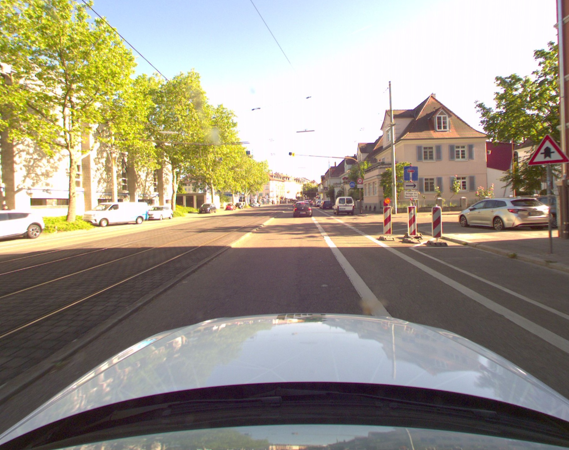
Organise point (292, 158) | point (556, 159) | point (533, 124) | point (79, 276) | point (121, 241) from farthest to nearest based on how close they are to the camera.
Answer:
1. point (292, 158)
2. point (533, 124)
3. point (121, 241)
4. point (556, 159)
5. point (79, 276)

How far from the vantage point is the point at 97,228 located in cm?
2225

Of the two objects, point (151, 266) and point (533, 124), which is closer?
point (151, 266)

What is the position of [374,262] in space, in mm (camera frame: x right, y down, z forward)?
(2222, 884, 7333)

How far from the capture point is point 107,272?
653 centimetres

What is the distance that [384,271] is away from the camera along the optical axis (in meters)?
6.44

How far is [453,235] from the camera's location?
11.3 meters

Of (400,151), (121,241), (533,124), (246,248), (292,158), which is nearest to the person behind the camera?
(246,248)

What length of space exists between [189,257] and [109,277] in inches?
85.7

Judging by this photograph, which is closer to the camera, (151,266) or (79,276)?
(79,276)

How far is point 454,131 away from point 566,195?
2288 cm

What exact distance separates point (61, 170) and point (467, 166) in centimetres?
3711

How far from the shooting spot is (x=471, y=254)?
8.07 meters

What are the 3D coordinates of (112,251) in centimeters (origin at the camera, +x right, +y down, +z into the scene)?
(-515, 76, 933)

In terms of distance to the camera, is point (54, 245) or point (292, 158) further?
point (292, 158)

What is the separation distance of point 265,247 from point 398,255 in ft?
13.4

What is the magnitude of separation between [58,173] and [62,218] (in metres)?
4.23

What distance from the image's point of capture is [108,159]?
32.6 metres

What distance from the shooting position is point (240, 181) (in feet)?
222

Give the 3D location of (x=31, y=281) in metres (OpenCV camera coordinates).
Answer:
(-4.71, 1.03, 5.92)

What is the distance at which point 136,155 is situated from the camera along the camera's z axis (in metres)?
31.2

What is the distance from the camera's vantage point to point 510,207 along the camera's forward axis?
38.6 ft

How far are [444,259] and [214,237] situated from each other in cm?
823
